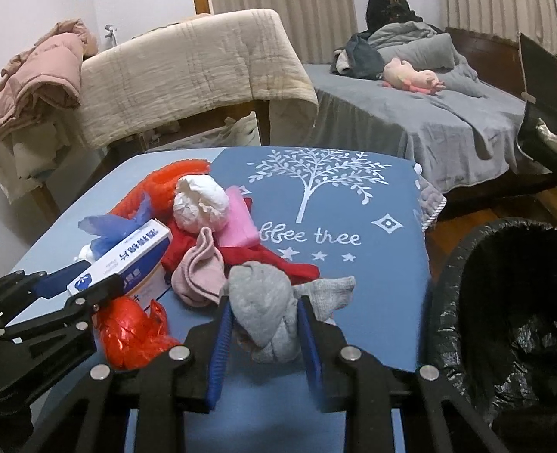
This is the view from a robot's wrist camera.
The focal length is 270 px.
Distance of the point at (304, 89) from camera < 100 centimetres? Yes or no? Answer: Yes.
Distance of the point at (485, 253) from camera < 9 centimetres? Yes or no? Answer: No.
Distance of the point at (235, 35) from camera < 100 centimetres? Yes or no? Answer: Yes.
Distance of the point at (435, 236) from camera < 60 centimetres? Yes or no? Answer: No.
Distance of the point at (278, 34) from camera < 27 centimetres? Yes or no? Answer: No.
